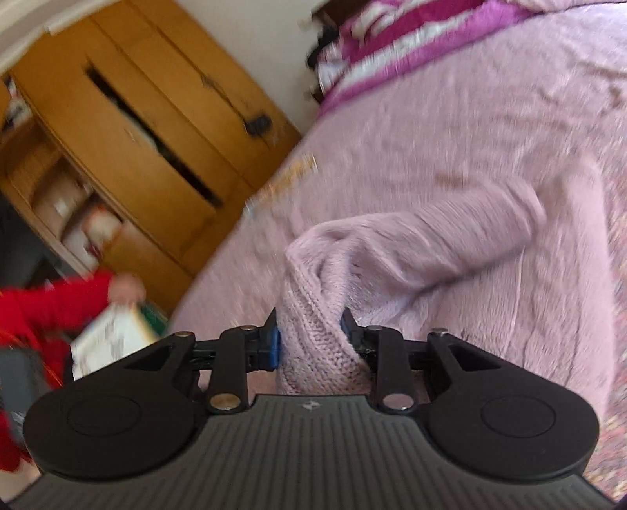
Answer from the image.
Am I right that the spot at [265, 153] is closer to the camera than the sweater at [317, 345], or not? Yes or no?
No.
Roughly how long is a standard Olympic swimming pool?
50 metres
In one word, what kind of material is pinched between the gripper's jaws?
Fabric
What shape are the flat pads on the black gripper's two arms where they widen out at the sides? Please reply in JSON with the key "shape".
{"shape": "round"}
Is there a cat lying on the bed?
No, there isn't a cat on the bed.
